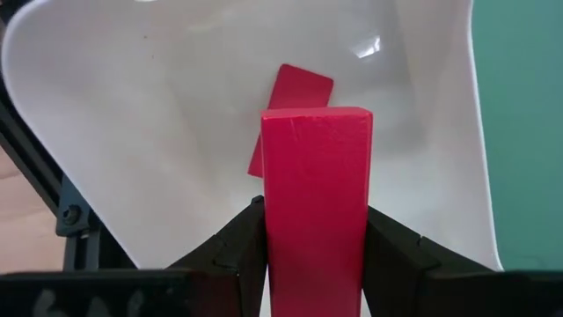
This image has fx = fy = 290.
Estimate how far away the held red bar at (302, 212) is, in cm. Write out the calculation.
Actual size: about 2.9 cm
Endpoints: (266, 212), (367, 212)
Apparent size = 367 - 266 = 101 px
Distance = focal length * actual size / apparent size = 290 * 2.9 / 101 = 8.3 cm
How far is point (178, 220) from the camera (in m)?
0.14
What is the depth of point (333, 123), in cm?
7.3
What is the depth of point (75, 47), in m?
0.09
